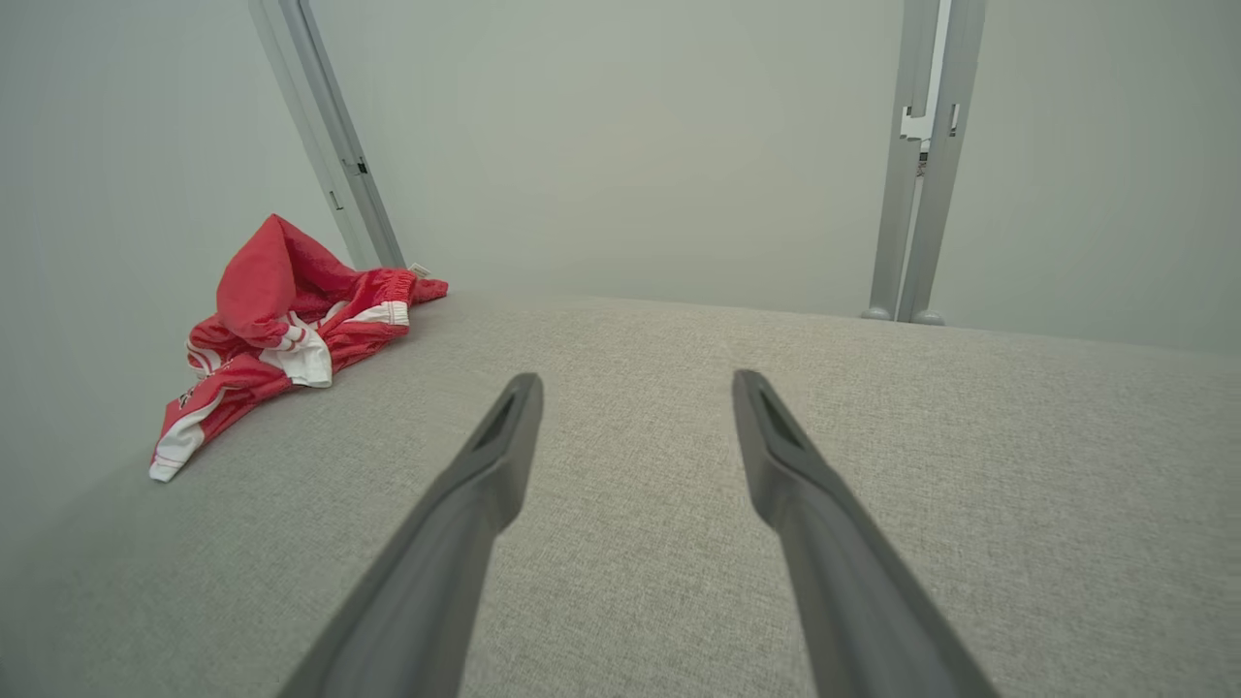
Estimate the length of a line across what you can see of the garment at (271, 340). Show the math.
True size ≈ 12.2 cm
Opposite edges: (224, 271), (302, 385)
Apparent size = √((302 − 224)² + (385 − 271)²) = 138 px
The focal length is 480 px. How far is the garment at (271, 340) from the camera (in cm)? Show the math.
Distance from the camera = focal length × true size / apparent size = 480 × 12.2 / 138 = 42.4 cm
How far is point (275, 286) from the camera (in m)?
0.418
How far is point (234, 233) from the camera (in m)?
0.746
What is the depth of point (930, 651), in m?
0.054
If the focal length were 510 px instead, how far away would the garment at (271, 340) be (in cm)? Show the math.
Distance from the camera = focal length × true size / apparent size = 510 × 12.2 / 138 = 45.1 cm
